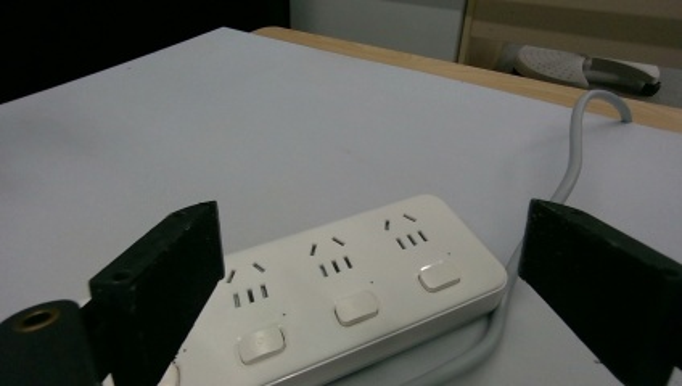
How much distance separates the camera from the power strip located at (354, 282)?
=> ~16.1 centimetres
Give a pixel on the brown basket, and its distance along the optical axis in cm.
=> I don't see any brown basket in this image.
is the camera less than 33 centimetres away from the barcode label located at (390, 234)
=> I don't see any barcode label in this image.
